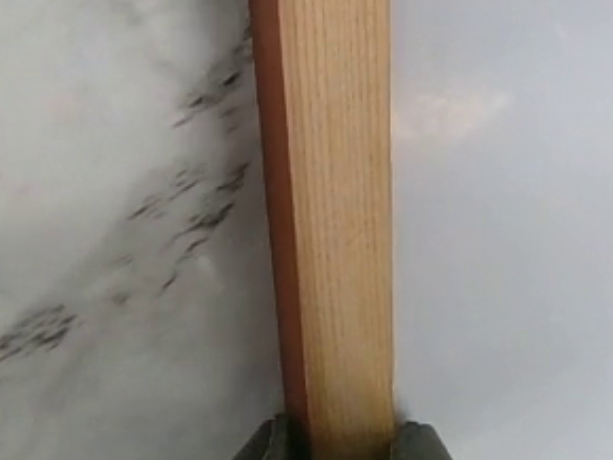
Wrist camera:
(1) camera-to-spot at (563, 420) minus camera-to-spot at (200, 26)?
Solution: Around 47 mm.
(2) Which one is deeper in the image, the spot at (522, 310) or the spot at (26, 369)?
Solution: The spot at (522, 310).
(3) How far into the scene is the spot at (219, 206), counting from the camera?
Solution: Around 130 mm.
(4) What's the z-distance of the spot at (454, 56) from the camera?
Solution: Around 130 mm.
(5) Give the depth of the spot at (266, 268) relative to the camera.
Solution: Around 135 mm.
